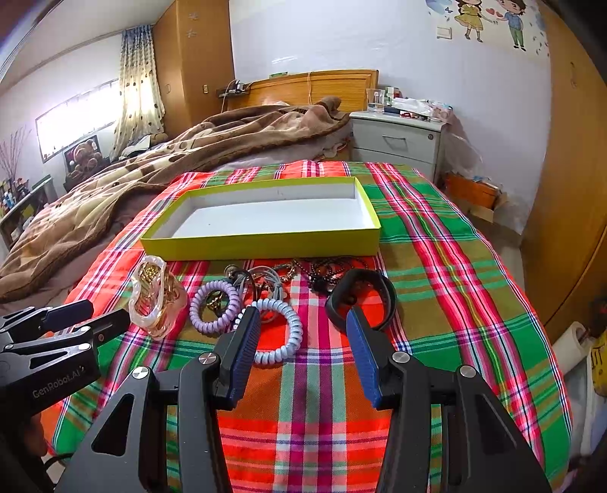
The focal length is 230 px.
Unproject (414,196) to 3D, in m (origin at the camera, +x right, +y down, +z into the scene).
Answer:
(0.186, -0.096, 0.344)

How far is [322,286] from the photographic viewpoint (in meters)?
0.21

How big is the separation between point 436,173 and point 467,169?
0.29m

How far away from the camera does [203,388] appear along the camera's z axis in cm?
6.0

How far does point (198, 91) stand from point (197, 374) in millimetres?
2321

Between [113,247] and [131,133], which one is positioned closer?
[113,247]

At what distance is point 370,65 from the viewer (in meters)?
1.06

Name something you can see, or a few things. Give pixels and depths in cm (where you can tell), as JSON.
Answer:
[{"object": "pale blue coil tie", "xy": [281, 334]}, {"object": "yellow-green box", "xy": [262, 247], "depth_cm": 23.7}, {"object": "wooden wardrobe", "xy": [568, 190]}, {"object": "purple coil tie", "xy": [214, 307]}, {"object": "black band", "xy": [360, 300]}, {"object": "grey nightstand", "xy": [398, 140], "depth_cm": 82.2}]

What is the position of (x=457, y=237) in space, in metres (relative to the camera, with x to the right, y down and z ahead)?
(0.203, -0.022, 0.256)

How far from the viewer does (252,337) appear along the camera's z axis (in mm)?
100

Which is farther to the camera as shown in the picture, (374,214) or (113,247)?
(113,247)

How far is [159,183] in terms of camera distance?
0.56 m

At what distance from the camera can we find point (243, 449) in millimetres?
104

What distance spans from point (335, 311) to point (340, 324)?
1.1 centimetres

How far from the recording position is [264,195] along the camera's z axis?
1.170 feet

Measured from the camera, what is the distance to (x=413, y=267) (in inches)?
8.84

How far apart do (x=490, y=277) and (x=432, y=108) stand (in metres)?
1.05

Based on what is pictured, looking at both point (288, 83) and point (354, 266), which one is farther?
point (288, 83)
